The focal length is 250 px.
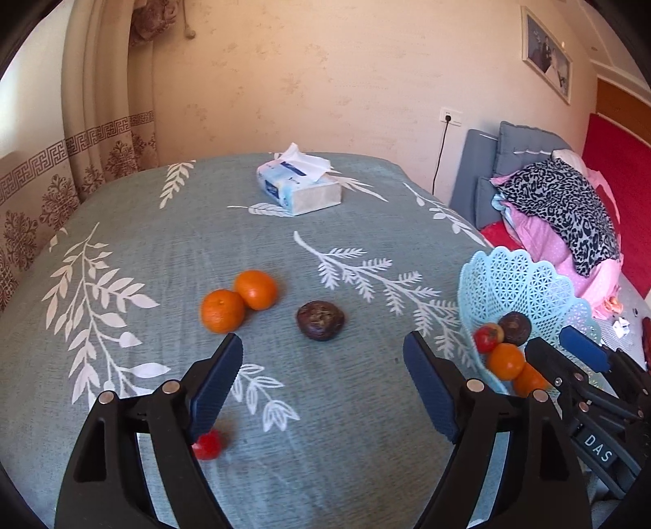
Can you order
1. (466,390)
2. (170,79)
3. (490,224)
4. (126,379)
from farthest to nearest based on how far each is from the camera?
(490,224), (170,79), (126,379), (466,390)

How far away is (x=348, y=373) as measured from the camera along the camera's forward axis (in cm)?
19.1

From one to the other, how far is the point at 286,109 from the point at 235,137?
255 mm

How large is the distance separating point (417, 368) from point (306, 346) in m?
0.127

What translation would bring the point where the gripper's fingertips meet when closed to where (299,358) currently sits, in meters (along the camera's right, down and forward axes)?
(-0.019, 0.039, 0.067)

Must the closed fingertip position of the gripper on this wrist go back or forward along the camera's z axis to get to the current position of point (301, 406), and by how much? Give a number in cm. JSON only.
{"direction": "forward", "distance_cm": 3.6}

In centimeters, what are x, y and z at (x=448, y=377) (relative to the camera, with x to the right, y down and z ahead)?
(4.5, 3.9, 7.6)

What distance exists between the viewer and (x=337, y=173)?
502 millimetres

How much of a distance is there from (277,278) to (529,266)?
0.313 metres

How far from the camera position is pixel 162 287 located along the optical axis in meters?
0.236

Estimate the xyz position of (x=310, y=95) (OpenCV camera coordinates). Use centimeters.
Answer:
(-5.6, -77.1, 92.3)

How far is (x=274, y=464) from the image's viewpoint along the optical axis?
12.9cm

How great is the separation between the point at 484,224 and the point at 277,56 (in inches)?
56.62

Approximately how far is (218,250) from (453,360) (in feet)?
0.939

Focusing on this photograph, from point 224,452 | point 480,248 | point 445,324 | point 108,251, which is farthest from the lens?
point 480,248

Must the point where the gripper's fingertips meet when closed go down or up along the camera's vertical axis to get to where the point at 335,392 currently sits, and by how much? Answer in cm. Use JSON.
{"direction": "down", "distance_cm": 6.0}

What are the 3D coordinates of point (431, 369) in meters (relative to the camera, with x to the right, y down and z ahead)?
(0.041, 0.038, 0.083)

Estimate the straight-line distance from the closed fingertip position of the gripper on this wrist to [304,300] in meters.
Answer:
0.118

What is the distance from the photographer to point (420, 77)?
95.1cm

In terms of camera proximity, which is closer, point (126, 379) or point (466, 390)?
point (466, 390)

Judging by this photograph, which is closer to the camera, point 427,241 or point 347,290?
point 347,290

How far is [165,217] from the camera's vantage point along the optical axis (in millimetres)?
334

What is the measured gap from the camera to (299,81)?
0.870 metres

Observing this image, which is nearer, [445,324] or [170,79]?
[445,324]

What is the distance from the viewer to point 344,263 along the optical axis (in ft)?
0.956

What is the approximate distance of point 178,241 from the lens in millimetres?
295

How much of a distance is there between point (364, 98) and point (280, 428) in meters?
1.265
